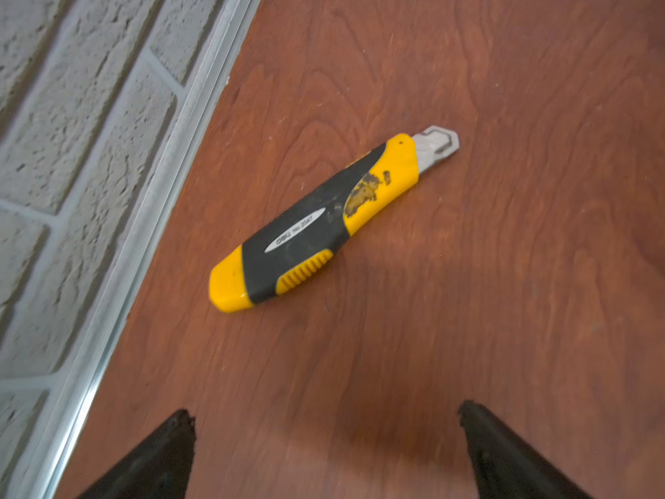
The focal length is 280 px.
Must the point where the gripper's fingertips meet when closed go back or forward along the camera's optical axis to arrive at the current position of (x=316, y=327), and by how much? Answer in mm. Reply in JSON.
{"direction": "forward", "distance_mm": 61}

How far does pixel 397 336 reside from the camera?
143 millimetres

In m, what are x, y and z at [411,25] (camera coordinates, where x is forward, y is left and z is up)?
(0.203, -0.056, 0.149)

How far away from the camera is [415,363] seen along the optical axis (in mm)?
137

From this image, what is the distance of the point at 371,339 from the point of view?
14.6cm

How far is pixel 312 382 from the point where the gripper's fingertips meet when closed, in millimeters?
55

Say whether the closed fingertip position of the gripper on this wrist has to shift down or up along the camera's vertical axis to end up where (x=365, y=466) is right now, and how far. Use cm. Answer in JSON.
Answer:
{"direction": "down", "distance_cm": 4.3}

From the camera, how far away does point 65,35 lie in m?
0.195

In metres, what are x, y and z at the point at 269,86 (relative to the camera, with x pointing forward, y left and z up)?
(0.220, 0.049, 0.118)

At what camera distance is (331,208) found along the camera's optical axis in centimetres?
15.2

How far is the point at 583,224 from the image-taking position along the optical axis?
0.138 metres

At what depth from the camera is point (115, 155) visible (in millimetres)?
239

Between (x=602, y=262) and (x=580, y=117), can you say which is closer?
(x=602, y=262)

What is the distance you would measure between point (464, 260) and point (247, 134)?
0.172 m

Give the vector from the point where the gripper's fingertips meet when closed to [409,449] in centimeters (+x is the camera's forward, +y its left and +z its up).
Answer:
(3.3, -3.6, -3.4)

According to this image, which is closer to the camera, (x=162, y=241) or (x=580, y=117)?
(x=580, y=117)

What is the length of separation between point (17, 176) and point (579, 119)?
34.4 cm

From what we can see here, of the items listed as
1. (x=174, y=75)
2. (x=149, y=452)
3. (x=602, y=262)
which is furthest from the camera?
(x=174, y=75)

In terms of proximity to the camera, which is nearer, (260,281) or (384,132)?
(260,281)

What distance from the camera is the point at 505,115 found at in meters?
0.165

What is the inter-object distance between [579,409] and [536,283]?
5.2 cm

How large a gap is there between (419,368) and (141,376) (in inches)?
6.62

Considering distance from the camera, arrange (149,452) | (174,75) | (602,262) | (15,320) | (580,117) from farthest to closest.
1. (174,75)
2. (15,320)
3. (580,117)
4. (602,262)
5. (149,452)

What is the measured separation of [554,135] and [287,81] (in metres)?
0.179

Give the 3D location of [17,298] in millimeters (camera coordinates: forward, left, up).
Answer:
(194, 222, -32)

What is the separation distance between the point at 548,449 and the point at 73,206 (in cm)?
32.7

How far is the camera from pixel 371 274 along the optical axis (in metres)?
0.156
